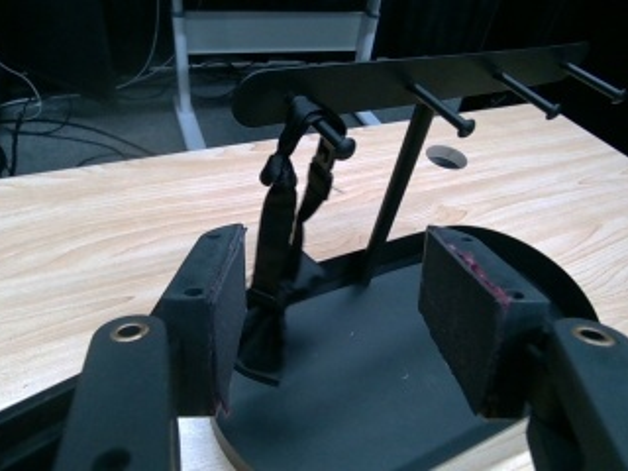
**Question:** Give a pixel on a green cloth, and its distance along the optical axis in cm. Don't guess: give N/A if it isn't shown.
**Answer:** N/A

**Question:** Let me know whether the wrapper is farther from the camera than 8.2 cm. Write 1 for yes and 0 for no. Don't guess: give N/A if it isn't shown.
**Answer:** N/A

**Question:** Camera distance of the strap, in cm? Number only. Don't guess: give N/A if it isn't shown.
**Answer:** 20.2

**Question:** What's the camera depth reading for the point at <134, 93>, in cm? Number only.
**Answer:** 173.8

